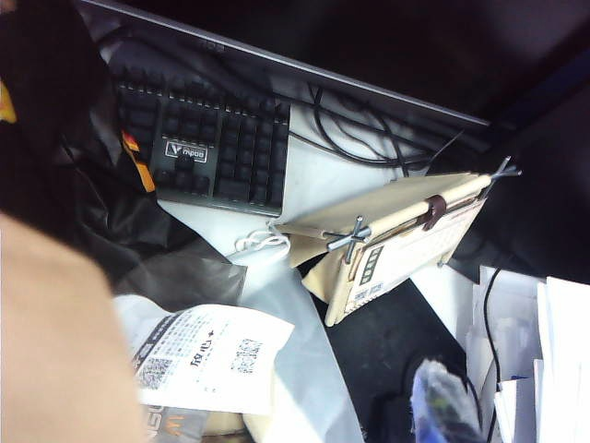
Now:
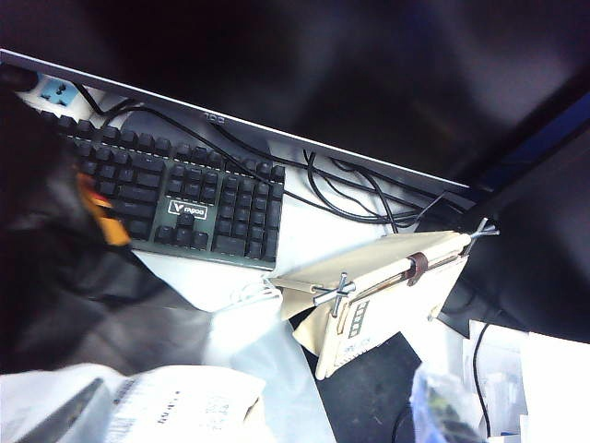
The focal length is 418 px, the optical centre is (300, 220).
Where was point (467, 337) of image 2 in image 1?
[478, 282]
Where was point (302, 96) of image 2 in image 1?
[313, 18]
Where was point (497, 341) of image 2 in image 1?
[508, 286]
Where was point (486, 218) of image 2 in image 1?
[508, 158]
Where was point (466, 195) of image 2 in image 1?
[482, 136]
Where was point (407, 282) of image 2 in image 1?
[422, 227]
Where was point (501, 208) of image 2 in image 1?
[523, 147]
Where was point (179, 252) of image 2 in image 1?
[179, 197]
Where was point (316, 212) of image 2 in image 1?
[323, 155]
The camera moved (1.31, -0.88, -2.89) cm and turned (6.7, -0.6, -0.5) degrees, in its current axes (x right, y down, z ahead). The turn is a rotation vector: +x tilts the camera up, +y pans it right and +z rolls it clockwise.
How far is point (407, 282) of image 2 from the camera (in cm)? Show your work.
Match in image 1: (422, 227)
Lens distortion: small
With the camera's turn undone = (422, 227) rotated by (-6.7, 0.6, 0.5) degrees = (428, 277)
Parallax in x = 428 - 407 = 21 px
Pixels from centre = 428 - 300 = 128 px
Depth = (focal length · move right - pixels from centre · move ahead) / parallax = (418 · 1.31 - 128 · (-2.89)) / 21 = (547.58 - (-369.92)) / 21 = 917.5 / 21 = 43.7 cm
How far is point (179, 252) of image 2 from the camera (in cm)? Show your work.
Match in image 1: (179, 197)
Lens distortion: small
With the camera's turn undone = (179, 197) rotated by (-6.7, 0.6, 0.5) degrees = (184, 245)
Parallax in y = 245 - 252 = -7 px, too small to triangulate
Depth by eye ≈ 47.4 cm
